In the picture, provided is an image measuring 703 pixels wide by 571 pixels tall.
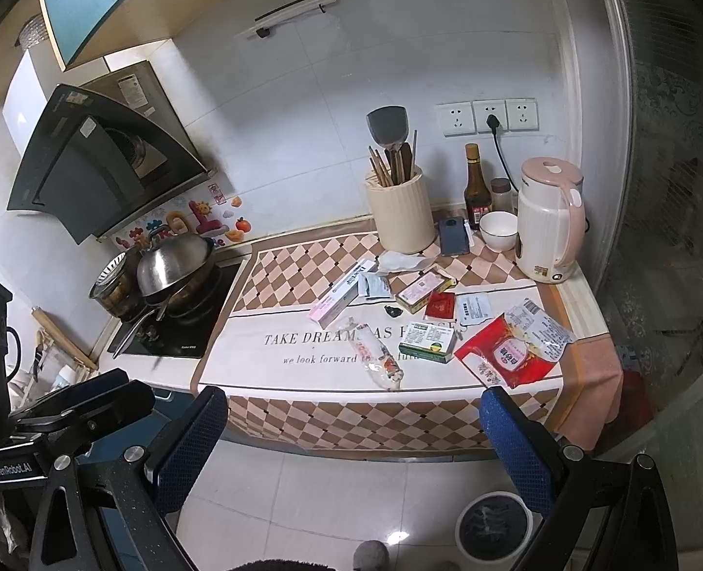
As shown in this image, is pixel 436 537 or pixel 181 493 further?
pixel 436 537

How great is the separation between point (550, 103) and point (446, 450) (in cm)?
91.6

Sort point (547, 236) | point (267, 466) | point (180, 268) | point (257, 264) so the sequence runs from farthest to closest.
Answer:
point (267, 466), point (257, 264), point (180, 268), point (547, 236)

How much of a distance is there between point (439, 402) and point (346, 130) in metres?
0.67

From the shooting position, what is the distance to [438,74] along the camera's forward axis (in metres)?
0.56

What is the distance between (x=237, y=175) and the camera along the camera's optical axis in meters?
0.85

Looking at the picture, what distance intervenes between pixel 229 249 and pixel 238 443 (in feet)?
3.20

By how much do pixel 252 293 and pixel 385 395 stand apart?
0.52 meters

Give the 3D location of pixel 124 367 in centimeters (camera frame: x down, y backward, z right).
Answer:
(28.6, -83.6, -83.4)

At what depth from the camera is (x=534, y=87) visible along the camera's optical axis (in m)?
0.51

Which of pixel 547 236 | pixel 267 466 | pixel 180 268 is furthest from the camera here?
pixel 267 466

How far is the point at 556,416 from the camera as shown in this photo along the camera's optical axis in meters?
0.48

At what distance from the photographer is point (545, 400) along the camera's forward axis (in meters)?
0.44

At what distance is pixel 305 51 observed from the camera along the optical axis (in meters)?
0.56

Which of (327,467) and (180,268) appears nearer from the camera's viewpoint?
(180,268)

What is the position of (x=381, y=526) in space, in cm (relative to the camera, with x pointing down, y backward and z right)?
(93.5, -88.7, 11.8)

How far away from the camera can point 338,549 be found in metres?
0.84

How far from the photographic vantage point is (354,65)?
0.58 metres

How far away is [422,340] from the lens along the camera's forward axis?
1.815 feet

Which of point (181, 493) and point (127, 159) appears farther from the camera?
point (127, 159)

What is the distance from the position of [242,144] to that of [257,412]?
0.73m

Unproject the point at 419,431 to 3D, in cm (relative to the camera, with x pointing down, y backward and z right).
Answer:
(30.7, -56.9, 14.4)

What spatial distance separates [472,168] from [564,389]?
537 millimetres
